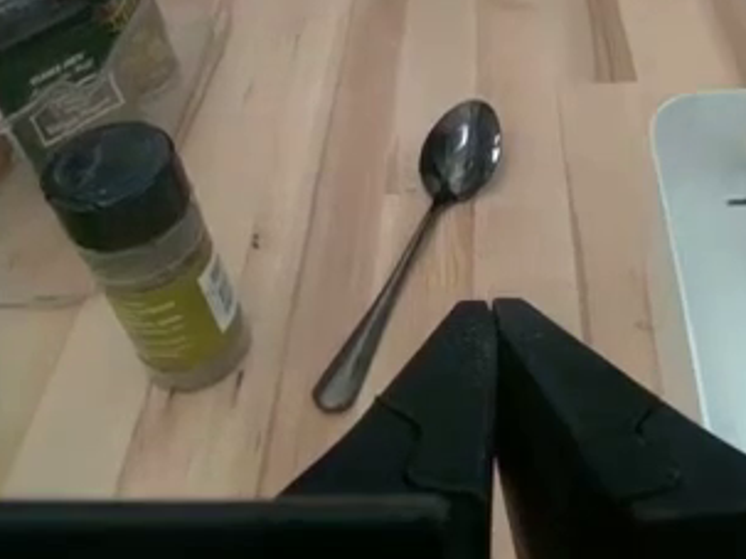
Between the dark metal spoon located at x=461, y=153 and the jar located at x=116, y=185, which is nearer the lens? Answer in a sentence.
The jar is closest.
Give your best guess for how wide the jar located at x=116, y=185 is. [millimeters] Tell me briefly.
roughly 40 mm
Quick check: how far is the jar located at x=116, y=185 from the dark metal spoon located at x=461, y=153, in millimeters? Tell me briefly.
Somewhere around 170 mm.
